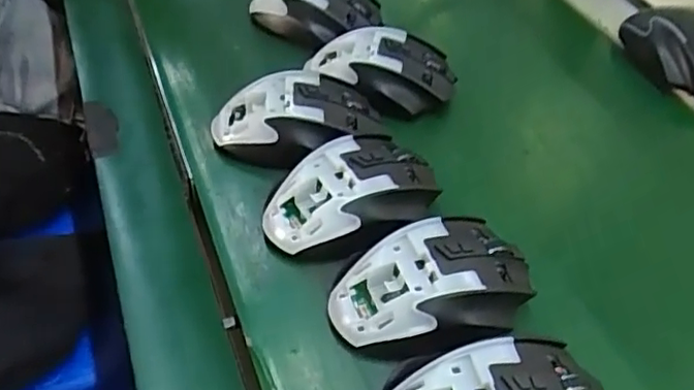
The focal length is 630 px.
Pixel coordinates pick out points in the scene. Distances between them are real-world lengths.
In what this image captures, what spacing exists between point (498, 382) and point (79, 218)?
0.516 meters

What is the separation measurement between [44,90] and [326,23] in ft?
1.352

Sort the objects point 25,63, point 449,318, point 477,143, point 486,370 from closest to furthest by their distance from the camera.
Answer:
point 486,370 → point 449,318 → point 25,63 → point 477,143

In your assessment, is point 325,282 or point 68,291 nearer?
point 325,282

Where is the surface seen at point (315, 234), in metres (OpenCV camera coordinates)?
(-0.019, 0.024, 0.375)

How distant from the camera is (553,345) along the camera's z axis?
1.077ft

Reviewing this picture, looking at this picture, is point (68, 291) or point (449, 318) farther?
point (68, 291)

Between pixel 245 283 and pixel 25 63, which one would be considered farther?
pixel 25 63

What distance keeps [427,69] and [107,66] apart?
0.818 feet

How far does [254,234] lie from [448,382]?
0.509 ft

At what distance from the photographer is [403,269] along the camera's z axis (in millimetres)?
343

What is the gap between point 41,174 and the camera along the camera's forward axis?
63.7cm

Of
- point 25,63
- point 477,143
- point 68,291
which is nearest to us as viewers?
point 68,291

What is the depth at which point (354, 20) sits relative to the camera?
543 mm

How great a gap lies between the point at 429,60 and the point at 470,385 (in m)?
0.275

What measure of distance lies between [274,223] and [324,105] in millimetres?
94

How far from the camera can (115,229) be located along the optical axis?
37.4 cm

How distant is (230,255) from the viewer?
1.279ft

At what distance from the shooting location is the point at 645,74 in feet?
1.835

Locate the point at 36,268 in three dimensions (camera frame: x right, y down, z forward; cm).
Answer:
(-28.5, 6.8, 58.1)

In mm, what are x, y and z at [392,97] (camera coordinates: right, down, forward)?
(35, -75, 484)

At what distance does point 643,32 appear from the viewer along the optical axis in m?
0.550

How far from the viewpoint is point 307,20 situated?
0.550 m
